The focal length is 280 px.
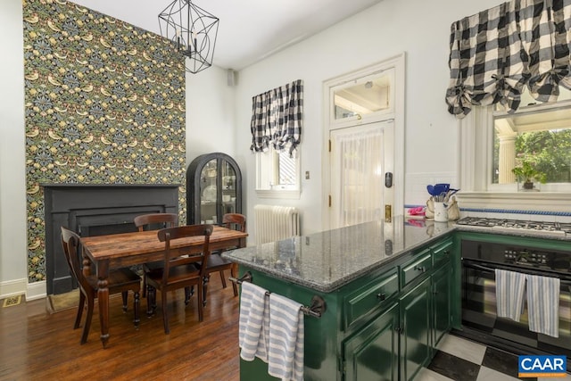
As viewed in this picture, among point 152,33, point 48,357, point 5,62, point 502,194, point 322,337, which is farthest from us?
point 152,33

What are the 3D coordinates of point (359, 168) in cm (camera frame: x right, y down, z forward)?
(88, -26, 335)

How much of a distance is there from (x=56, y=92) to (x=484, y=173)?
4.40m

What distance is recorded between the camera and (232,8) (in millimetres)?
3230

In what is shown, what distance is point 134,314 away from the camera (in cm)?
253

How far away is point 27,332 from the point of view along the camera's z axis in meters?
2.32

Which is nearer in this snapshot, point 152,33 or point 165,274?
point 165,274

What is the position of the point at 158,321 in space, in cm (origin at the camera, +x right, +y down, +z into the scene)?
(-112, 116, 251)

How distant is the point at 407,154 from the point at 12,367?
3594 mm

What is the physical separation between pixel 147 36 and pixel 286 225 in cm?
314

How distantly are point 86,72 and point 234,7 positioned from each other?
1.86m

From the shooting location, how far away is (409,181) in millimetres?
2918

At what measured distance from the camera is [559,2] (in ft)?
6.90

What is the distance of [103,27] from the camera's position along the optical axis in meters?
3.39

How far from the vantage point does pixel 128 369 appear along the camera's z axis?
6.10 ft

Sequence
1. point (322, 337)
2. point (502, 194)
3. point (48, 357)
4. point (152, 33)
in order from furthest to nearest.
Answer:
point (152, 33) → point (502, 194) → point (48, 357) → point (322, 337)

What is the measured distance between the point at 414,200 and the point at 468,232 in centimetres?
79

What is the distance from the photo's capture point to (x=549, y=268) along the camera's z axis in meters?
1.79

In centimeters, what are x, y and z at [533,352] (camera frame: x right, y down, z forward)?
(164, 107, 188)

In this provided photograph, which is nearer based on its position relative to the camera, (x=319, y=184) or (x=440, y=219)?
(x=440, y=219)

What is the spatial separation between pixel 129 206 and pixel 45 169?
0.90 m

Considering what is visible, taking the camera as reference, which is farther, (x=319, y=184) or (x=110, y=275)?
(x=319, y=184)

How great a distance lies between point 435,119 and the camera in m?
2.74
